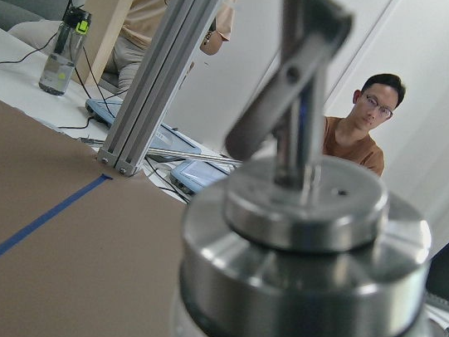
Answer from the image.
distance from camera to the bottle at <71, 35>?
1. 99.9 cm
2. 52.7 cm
1
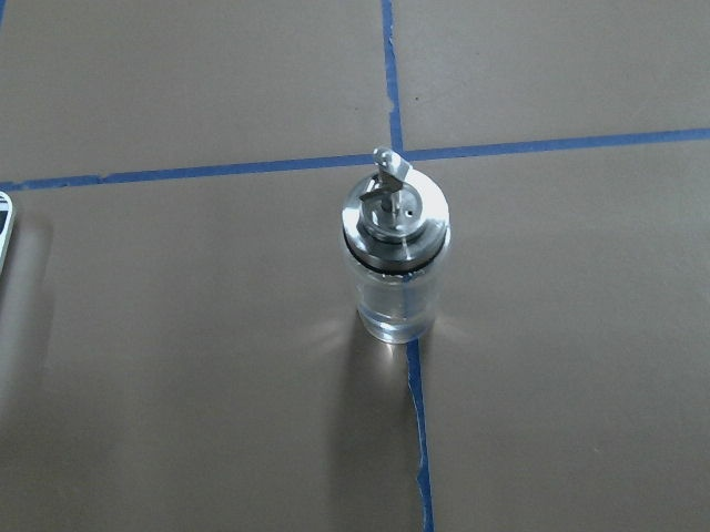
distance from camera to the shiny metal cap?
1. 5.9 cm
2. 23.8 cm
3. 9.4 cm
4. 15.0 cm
2
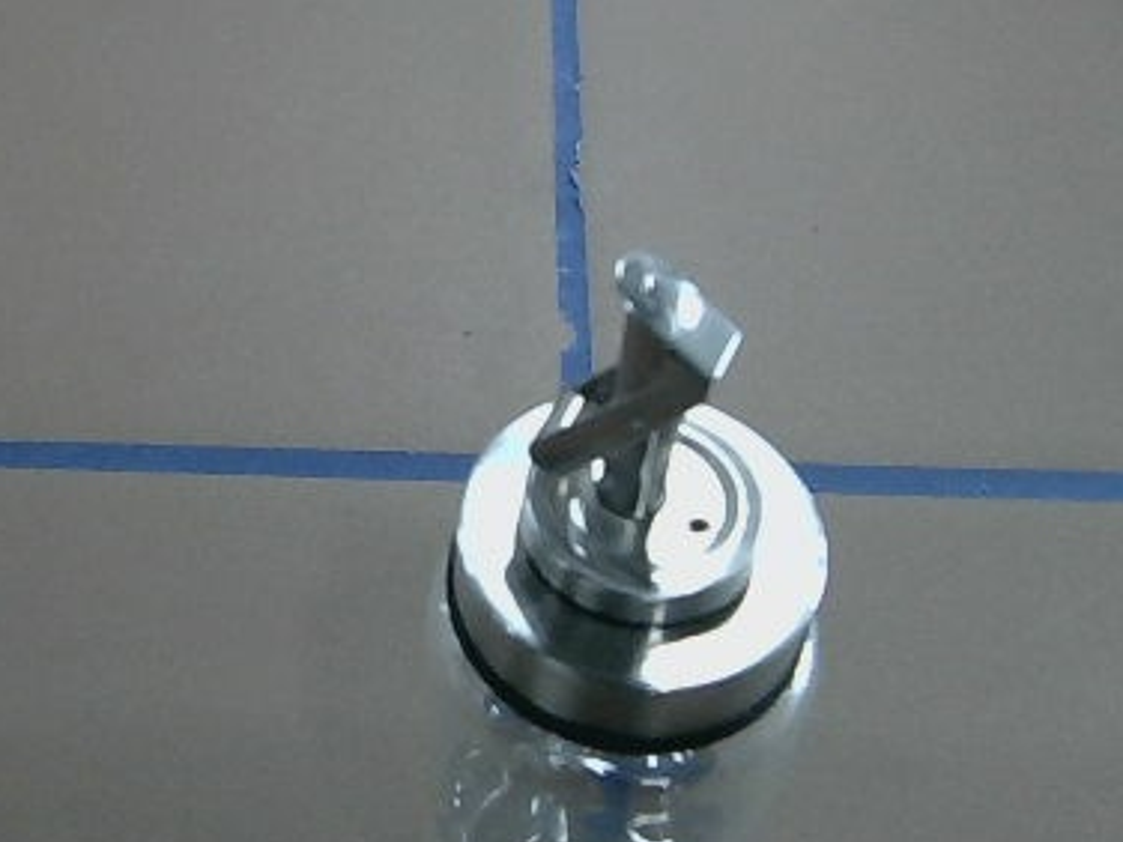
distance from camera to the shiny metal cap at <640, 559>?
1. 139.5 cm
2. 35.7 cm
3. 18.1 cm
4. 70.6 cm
3
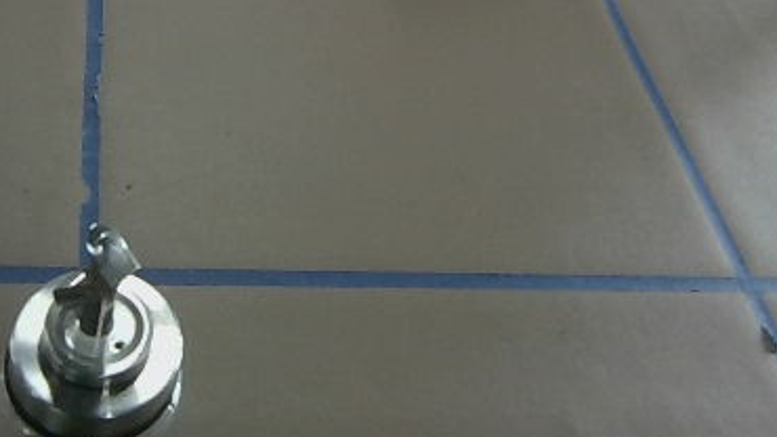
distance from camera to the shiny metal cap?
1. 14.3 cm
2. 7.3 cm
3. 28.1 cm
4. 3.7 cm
3
